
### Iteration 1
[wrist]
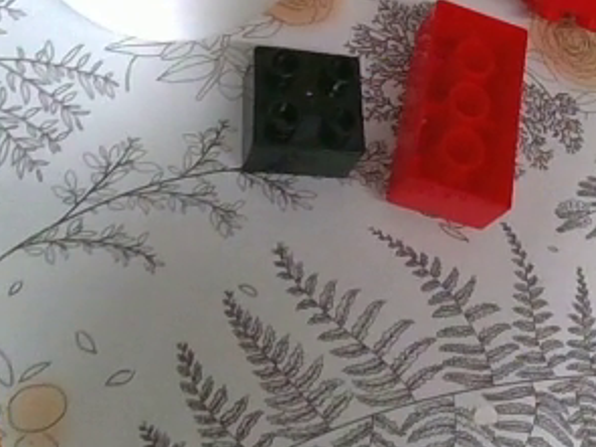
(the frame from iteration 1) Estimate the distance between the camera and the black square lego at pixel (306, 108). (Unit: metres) About 0.221 m.
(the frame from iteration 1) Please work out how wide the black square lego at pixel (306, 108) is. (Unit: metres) About 0.031 m.

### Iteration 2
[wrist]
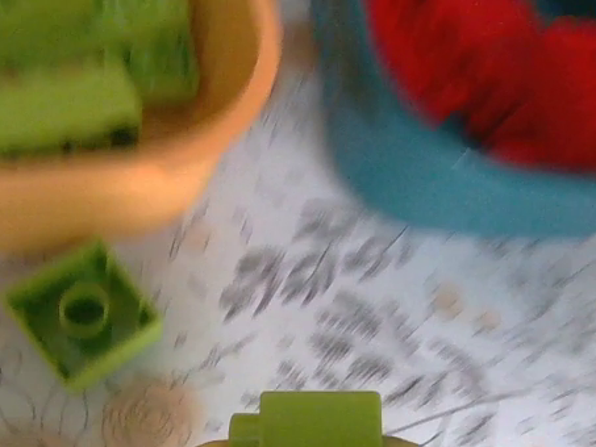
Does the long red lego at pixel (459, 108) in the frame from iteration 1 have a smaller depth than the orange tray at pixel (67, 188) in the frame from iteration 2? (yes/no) No.
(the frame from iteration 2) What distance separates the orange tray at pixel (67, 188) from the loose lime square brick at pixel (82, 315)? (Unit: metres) About 0.048 m.
